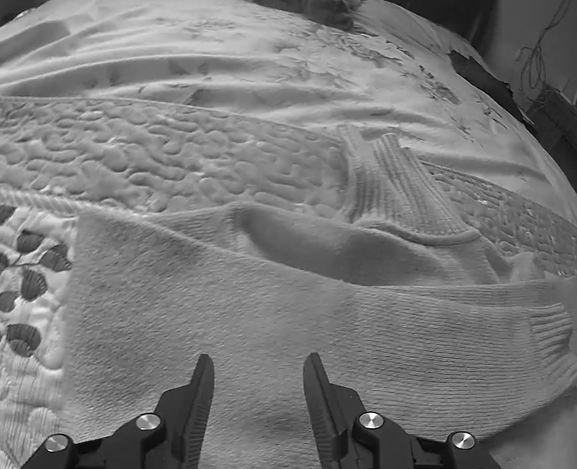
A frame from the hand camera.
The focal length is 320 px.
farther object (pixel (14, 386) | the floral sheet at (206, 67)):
the floral sheet at (206, 67)
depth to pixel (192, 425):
7.2 centimeters
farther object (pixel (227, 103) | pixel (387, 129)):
pixel (387, 129)
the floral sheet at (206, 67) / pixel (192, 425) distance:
41.8 centimeters
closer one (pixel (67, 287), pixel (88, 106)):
pixel (67, 287)
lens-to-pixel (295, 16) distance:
64.0 centimeters
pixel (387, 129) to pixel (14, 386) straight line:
47.7 centimeters
